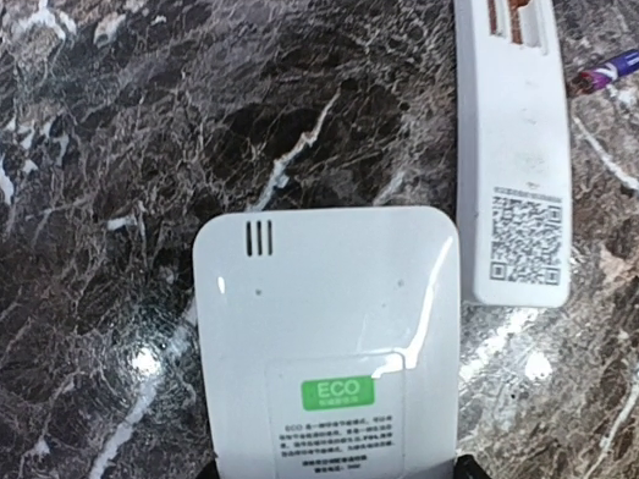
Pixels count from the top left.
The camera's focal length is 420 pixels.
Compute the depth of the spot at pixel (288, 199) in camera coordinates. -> Roughly 13.7 cm from the viewpoint.
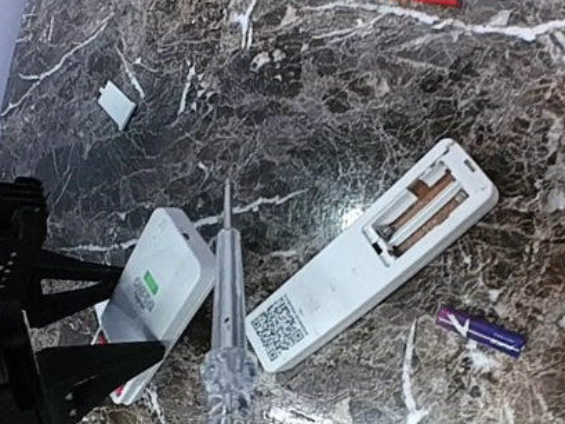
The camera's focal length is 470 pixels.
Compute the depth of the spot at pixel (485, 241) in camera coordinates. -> Roughly 20.8 cm from the viewpoint.
